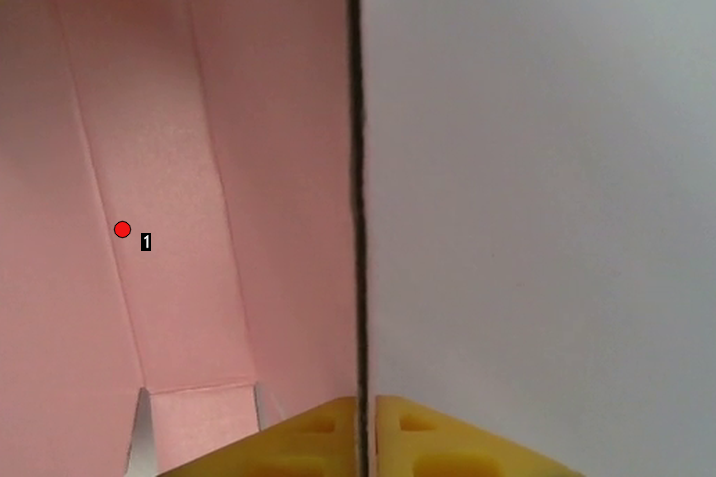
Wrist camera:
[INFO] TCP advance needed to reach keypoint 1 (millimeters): 102
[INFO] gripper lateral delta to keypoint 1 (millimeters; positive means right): -86
